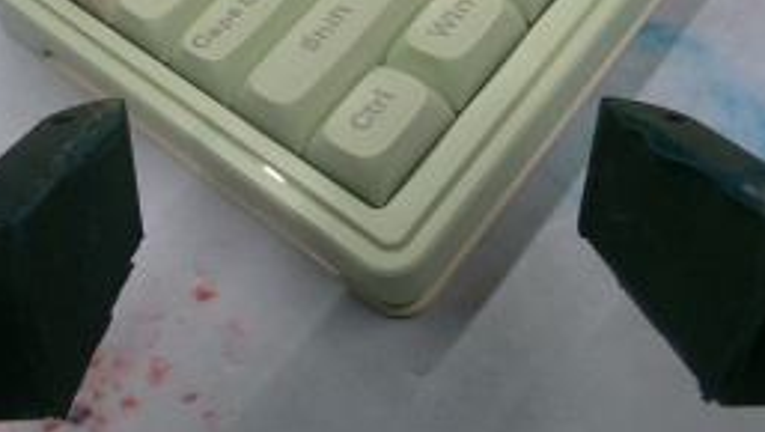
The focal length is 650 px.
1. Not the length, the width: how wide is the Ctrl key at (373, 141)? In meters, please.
0.022 m
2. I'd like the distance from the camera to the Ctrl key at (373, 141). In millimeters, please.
109 mm
